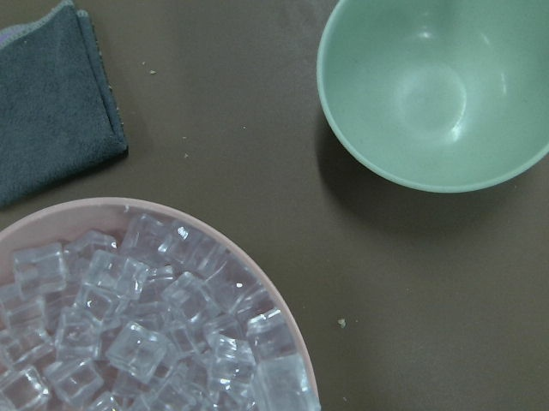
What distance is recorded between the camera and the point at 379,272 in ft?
0.87

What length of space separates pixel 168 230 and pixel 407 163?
147 mm

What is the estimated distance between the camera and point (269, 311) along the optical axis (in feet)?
0.63

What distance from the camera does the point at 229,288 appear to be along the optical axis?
0.20 m

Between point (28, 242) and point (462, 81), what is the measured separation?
27.4cm

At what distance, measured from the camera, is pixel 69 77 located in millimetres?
290

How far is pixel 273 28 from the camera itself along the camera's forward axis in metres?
0.28

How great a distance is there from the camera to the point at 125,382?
225 millimetres

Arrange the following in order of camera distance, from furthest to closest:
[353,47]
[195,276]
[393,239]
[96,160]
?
[96,160] > [393,239] > [353,47] > [195,276]

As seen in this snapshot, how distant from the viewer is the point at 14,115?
0.977ft

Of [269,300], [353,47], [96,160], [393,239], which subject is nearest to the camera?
[269,300]

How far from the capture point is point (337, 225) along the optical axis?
0.27m

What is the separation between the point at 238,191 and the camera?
0.920 feet

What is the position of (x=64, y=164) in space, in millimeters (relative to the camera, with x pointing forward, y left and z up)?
(287, 153, 29)

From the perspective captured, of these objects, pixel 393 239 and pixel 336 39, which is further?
pixel 393 239

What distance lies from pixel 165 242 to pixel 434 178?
0.15m

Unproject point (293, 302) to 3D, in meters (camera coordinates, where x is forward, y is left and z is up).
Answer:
(0.271, -0.012, -0.067)

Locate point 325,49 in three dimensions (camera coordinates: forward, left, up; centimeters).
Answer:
(21.9, -2.8, 8.6)

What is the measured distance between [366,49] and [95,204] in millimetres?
184

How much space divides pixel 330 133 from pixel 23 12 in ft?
0.86

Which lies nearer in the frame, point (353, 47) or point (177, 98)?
point (353, 47)

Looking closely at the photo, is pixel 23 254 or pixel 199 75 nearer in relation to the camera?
pixel 23 254

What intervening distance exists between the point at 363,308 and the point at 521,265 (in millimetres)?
104
